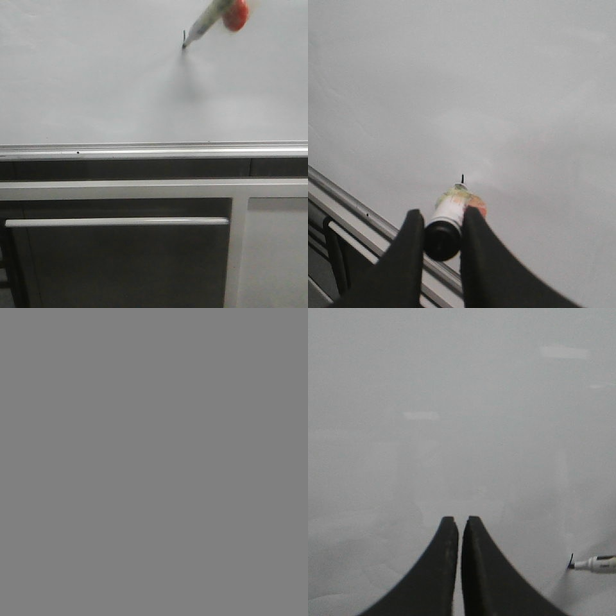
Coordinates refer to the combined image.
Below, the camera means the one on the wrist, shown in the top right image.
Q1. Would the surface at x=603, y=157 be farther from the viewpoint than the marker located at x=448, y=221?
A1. Yes

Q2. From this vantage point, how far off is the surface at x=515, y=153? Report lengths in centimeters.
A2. 20.7

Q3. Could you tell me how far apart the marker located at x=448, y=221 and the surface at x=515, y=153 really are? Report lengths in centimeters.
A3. 10.7

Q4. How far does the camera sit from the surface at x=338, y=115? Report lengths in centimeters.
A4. 31.6

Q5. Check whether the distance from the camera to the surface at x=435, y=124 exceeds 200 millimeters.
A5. Yes

